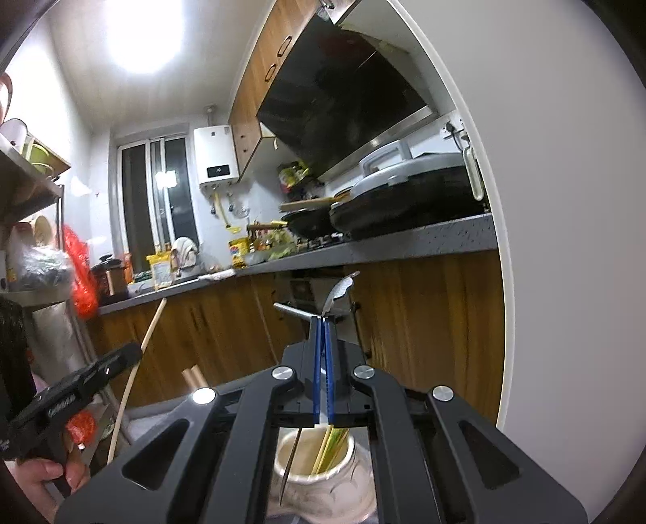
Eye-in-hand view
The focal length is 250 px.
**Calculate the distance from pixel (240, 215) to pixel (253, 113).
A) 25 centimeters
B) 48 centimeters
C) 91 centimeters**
C

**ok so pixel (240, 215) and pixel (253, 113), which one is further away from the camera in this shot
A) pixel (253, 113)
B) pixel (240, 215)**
B

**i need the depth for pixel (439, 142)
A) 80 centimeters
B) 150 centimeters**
A

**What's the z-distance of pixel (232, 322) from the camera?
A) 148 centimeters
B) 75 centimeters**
A

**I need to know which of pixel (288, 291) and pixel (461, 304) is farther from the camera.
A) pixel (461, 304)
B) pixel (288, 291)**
B

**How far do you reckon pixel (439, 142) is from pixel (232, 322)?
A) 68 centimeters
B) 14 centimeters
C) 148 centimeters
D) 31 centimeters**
C

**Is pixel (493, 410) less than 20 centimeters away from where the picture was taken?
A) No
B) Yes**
A

